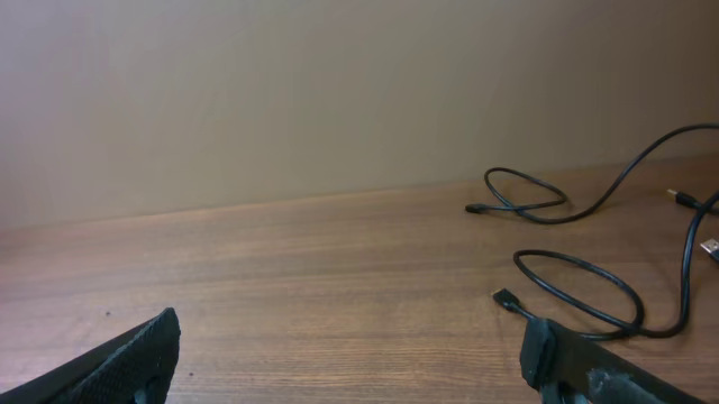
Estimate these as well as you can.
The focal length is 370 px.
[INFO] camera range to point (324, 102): 58.8 centimeters
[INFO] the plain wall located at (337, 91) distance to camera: 57.8 centimeters
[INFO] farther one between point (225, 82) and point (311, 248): point (225, 82)
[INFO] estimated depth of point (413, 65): 54.9 centimeters
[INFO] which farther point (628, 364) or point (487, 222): point (487, 222)
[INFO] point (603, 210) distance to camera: 46.9 centimeters
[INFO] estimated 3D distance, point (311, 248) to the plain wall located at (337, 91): 25.3 centimeters
